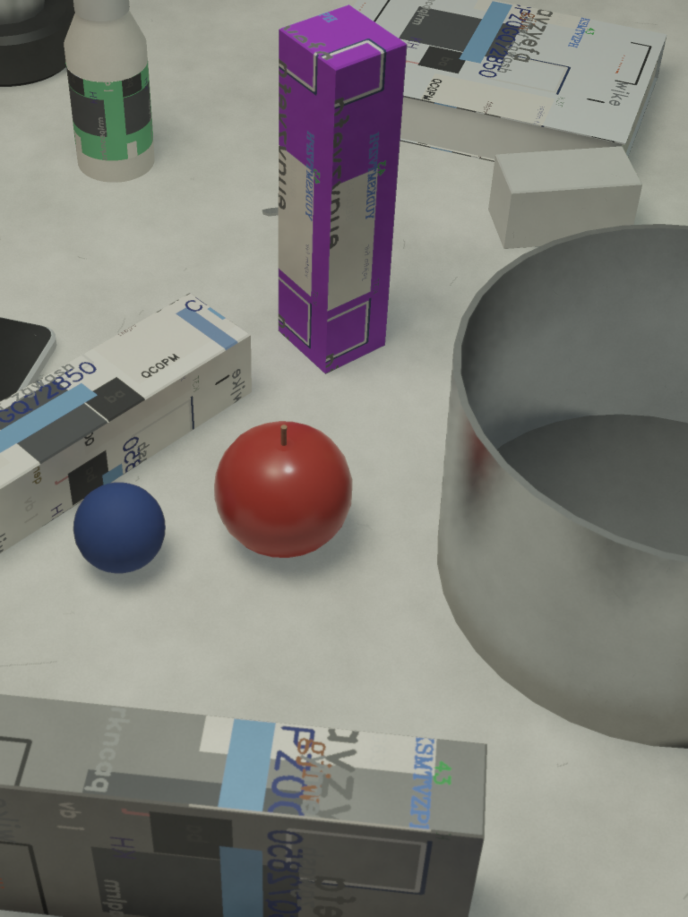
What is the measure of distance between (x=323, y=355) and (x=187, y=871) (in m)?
0.306

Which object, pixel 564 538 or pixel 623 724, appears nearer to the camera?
pixel 564 538

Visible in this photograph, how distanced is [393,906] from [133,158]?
0.494 metres

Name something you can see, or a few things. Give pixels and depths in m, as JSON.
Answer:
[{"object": "box", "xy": [337, 183], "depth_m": 0.645}]

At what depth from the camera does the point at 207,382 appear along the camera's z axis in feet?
2.240

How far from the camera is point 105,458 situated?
655mm

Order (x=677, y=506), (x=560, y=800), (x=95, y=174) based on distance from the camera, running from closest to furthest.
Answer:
(x=560, y=800) < (x=677, y=506) < (x=95, y=174)

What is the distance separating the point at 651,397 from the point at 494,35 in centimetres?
32.2

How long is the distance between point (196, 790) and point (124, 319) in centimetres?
35.1

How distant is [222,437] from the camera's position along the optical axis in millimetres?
693

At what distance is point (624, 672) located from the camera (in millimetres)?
548

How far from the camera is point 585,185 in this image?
784 mm

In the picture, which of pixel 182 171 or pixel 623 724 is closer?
pixel 623 724

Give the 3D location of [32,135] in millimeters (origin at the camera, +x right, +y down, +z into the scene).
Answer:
(-189, -196, 868)

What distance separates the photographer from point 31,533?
645 millimetres

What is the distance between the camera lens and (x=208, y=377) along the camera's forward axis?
2.234ft

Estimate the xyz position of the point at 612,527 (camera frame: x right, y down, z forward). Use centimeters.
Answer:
(12.3, 3.1, 65.5)

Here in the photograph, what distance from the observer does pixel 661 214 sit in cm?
83.4
